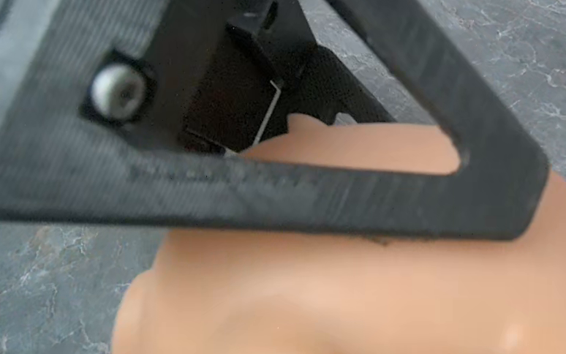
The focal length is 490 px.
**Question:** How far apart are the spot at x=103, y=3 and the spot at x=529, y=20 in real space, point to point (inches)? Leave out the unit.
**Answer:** 12.1

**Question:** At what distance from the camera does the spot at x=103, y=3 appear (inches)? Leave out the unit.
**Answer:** 2.8

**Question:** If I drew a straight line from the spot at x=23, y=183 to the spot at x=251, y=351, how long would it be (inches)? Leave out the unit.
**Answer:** 1.4

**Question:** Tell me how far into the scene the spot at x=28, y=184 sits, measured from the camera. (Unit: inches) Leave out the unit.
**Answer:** 2.8

